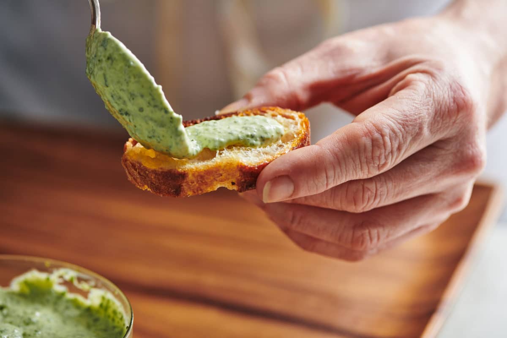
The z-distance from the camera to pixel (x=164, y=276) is 0.394 m.
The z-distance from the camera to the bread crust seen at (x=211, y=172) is 0.314 m.
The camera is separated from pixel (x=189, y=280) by 0.392 m.
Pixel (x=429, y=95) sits 0.332 m from the camera.
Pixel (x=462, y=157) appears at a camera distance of 0.345 m.
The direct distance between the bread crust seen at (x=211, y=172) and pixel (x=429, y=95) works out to 0.094 m.
